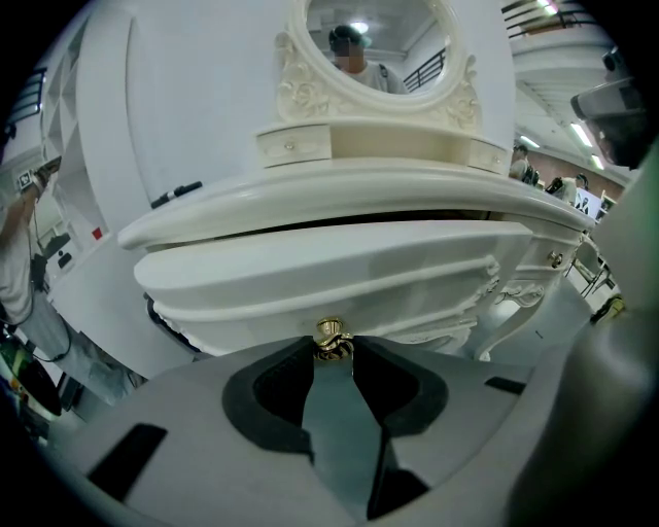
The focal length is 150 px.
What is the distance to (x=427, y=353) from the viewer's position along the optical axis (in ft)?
0.201

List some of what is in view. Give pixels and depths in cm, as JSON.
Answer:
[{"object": "small gold knob", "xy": [333, 337], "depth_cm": 9.6}, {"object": "drawer", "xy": [308, 273], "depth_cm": 8.2}]

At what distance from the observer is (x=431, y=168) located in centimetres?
8.9

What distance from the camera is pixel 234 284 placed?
0.078 metres

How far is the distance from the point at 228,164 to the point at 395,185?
55.9cm

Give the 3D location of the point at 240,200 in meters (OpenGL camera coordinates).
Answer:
(-0.055, 0.037, -0.083)

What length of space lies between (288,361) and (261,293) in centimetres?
4.1

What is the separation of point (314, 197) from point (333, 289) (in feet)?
0.184

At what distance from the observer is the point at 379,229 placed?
9.3 cm

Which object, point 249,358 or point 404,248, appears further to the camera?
point 404,248

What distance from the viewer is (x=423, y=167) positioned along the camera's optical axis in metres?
0.089

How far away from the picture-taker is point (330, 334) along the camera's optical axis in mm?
99

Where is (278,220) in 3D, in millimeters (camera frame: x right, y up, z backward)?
(-33, 26, -95)

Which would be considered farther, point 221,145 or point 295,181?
point 221,145

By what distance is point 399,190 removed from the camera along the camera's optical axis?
9.0 centimetres

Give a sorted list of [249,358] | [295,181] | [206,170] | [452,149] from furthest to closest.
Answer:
[206,170] → [452,149] → [295,181] → [249,358]

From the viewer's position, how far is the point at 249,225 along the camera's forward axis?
0.094 m

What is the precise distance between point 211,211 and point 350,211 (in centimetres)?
9.1
